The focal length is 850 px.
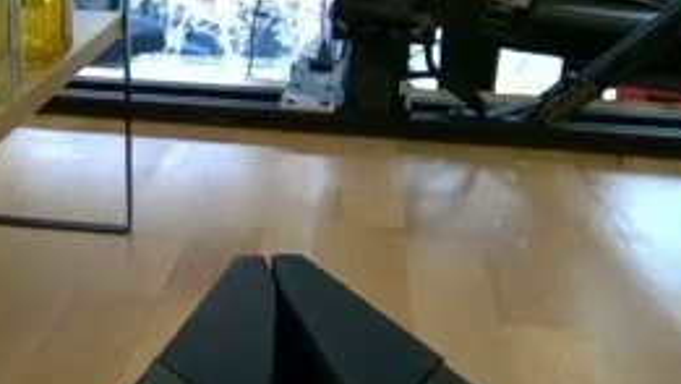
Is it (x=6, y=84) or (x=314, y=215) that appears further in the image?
(x=314, y=215)

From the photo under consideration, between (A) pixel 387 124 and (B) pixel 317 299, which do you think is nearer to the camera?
(B) pixel 317 299

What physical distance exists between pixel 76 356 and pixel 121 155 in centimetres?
29.0

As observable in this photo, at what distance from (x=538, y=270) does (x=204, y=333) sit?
19.39 inches

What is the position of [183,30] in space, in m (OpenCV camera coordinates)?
(-0.625, -0.645, 3.299)

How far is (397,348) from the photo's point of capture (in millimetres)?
81

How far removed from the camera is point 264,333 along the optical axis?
3.22 inches

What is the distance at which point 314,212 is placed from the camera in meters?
0.610

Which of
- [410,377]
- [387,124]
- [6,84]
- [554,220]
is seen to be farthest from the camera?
[387,124]

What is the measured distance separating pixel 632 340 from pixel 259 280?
1.409ft

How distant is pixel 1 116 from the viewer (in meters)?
0.303

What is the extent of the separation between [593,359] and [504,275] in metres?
0.090

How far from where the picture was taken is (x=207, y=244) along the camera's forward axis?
1.791ft

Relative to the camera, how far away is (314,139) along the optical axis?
75.8cm

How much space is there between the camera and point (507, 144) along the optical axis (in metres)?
0.778

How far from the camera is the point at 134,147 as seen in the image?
703 millimetres

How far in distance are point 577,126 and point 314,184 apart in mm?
264

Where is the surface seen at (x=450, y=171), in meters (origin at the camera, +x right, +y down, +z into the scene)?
(0.084, -0.018, 0.706)

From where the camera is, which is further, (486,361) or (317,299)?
(486,361)

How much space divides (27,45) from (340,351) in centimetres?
31.7

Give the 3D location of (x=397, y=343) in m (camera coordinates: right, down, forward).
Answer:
(0.005, 0.014, 0.081)

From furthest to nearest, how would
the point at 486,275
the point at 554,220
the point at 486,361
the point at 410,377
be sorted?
the point at 554,220
the point at 486,275
the point at 486,361
the point at 410,377

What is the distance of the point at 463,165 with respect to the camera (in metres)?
0.721
